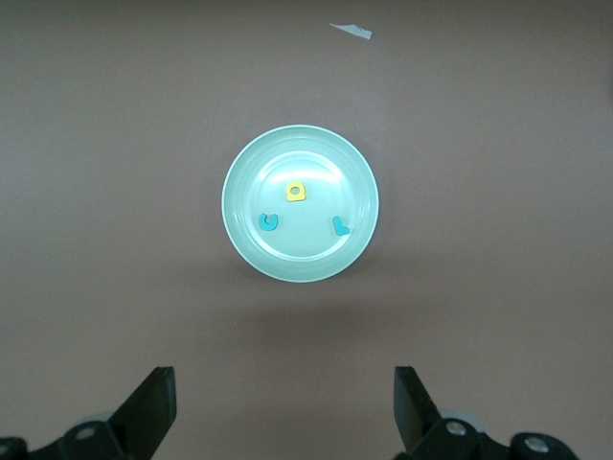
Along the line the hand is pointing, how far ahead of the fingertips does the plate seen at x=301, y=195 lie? ~0.328 metres
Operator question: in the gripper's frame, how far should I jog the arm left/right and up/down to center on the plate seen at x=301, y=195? left by 0.001 metres, up by 0.083 metres
